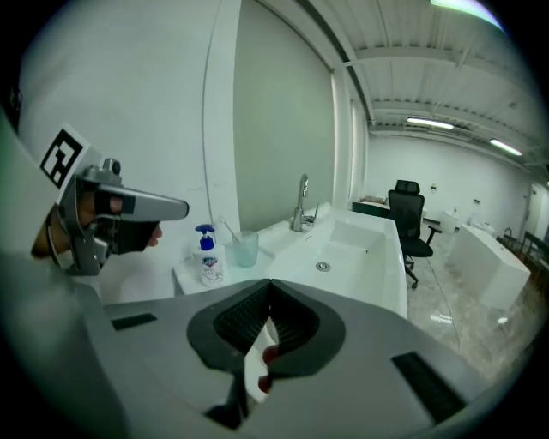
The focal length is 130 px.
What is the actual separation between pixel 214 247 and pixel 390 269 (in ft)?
1.697

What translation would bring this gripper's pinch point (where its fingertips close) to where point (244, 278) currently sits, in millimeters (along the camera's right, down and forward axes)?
(-75, 115, 230)

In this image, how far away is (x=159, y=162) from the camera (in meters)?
0.225

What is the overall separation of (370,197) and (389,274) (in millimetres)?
3105

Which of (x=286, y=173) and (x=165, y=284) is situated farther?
(x=286, y=173)

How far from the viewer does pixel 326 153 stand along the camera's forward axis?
125.7 centimetres

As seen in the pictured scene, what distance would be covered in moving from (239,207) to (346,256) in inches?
23.93

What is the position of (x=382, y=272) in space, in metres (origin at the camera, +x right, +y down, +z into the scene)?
(0.360, 0.182, 0.340)

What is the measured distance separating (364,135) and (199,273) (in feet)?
11.639

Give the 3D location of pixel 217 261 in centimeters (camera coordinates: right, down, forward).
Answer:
(-13.1, 10.0, 27.7)

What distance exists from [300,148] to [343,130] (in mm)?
922

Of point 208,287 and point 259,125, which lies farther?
point 259,125

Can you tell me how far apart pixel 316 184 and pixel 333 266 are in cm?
88.2

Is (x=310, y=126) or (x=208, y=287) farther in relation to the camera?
(x=310, y=126)

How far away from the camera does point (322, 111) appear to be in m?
1.061

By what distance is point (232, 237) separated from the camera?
0.358 m

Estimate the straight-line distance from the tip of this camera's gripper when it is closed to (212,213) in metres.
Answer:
0.303

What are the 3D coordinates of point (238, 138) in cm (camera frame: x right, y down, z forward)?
(-17.2, -38.7, 56.0)

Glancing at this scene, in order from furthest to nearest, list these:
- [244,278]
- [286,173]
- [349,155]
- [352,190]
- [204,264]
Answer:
[352,190], [349,155], [286,173], [244,278], [204,264]

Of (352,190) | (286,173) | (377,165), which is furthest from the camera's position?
(377,165)

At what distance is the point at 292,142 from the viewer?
2.756 feet

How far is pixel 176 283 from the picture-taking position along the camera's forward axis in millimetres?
300

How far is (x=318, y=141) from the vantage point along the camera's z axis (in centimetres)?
109.8

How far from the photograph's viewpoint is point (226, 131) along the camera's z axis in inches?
12.58

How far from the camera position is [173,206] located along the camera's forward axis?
12.9 cm

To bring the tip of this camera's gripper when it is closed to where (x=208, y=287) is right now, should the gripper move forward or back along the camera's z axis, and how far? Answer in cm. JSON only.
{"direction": "forward", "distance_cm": 18.7}

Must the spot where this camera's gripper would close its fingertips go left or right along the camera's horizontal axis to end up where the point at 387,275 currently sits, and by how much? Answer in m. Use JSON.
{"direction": "right", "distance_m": 0.350}
